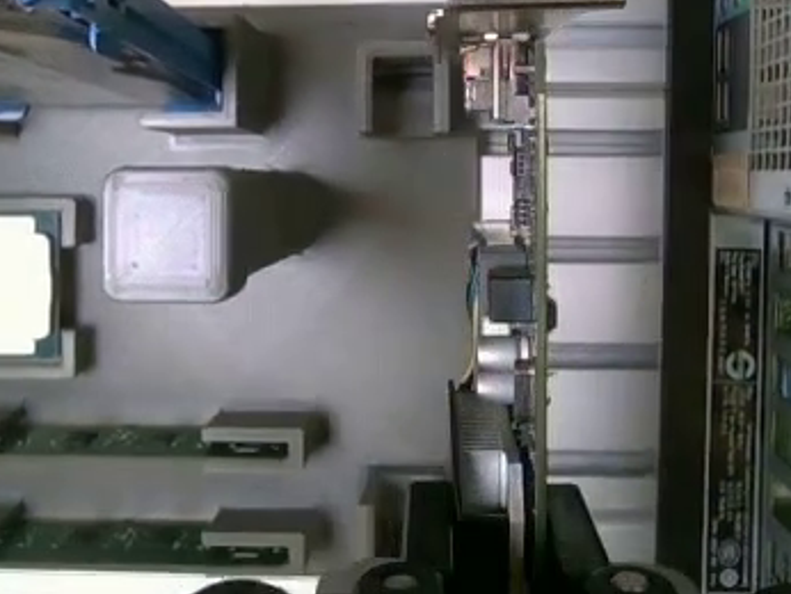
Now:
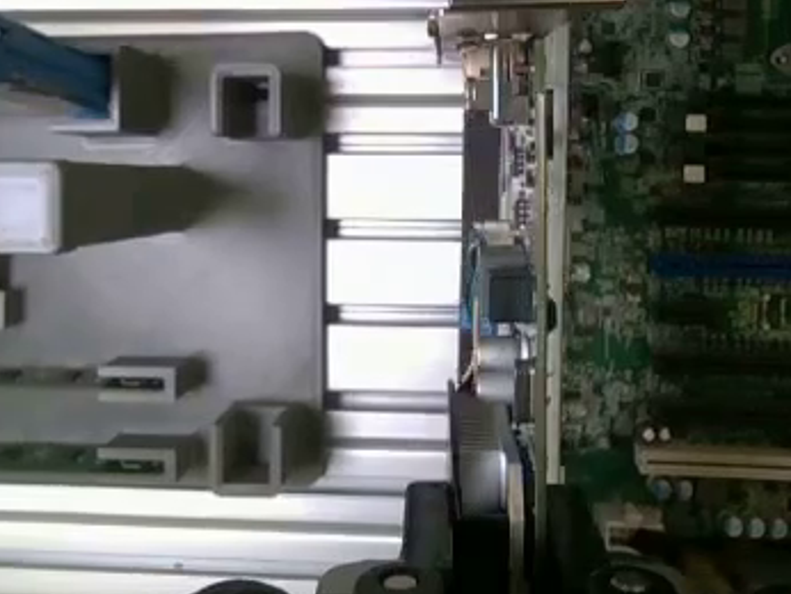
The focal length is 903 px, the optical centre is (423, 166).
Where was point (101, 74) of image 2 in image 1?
[213, 53]
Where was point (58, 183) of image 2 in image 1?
[225, 200]
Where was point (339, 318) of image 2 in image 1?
hidden
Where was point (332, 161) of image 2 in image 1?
[486, 165]
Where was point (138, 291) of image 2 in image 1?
[243, 328]
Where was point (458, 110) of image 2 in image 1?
[645, 102]
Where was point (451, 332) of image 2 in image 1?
[638, 377]
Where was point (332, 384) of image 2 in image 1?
hidden
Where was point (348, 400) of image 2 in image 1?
hidden
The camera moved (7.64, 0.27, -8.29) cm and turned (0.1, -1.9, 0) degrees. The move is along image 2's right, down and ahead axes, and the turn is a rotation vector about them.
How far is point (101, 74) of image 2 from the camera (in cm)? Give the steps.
Match in image 1: (213, 53)
Lens distortion: small
Corrected for the turn = (213, 53) rotated by (-0.1, 1.9, 0) degrees = (244, 55)
Parallax in x = 244 − 101 = 143 px
Pixels from centre = 244 − 423 = -179 px
Depth = (focal length × move right − pixels from centre × move ahead) / parallax = (903 × 7.64 − (-179) × (-8.29)) / 143 = (6898.92 − 1483.91) / 143 = 5415.01 / 143 = 37.9 cm
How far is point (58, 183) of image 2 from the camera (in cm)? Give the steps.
Match in image 1: (225, 200)
Lens distortion: small
Corrected for the turn = (225, 200) rotated by (-0.1, 1.9, 0) degrees = (256, 201)
Parallax in x = 256 − 58 = 198 px
Pixels from centre = 256 − 423 = -167 px
Depth = (focal length × move right − pixels from centre × move ahead) / parallax = (903 × 7.64 − (-167) × (-8.29)) / 198 = (6898.92 − 1384.43) / 198 = 5514.49 / 198 = 27.9 cm
